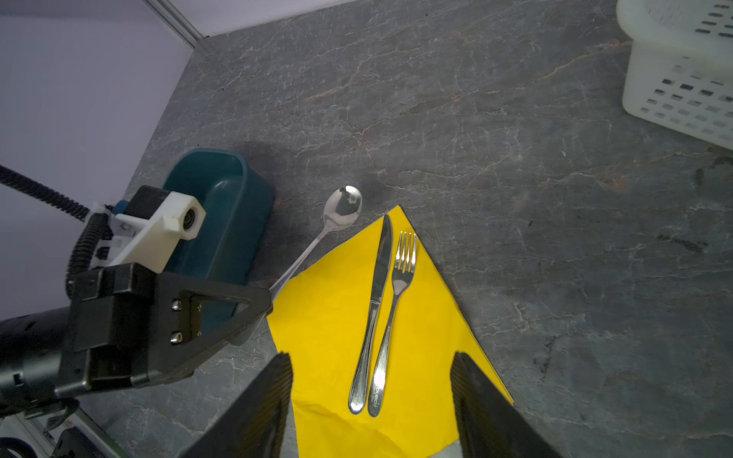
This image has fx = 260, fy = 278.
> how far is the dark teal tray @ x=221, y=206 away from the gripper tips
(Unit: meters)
0.398 m
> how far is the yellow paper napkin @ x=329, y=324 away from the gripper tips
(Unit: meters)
0.202 m
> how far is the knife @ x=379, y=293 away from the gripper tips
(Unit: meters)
0.181 m
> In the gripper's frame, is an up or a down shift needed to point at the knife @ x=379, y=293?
down
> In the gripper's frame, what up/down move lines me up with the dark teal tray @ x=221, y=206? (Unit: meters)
down: 0.078 m
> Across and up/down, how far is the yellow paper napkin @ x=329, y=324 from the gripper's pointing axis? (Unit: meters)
left: 0.042 m / down: 0.136 m
